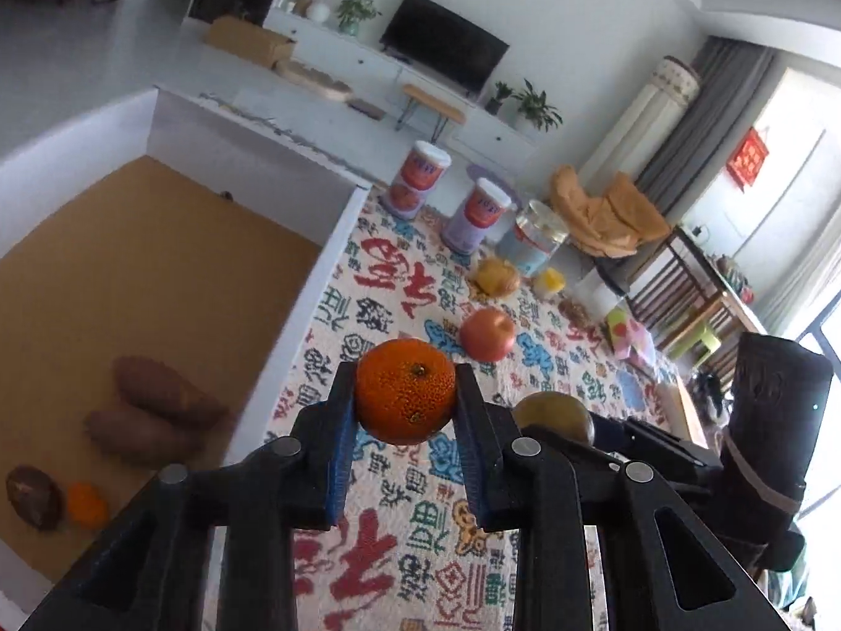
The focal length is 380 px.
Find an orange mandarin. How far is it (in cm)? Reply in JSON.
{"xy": [405, 399], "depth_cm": 10.1}
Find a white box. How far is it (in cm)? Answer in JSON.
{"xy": [259, 300], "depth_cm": 36.1}
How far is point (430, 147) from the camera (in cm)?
58.7
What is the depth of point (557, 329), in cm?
63.8
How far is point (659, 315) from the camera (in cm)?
204.9
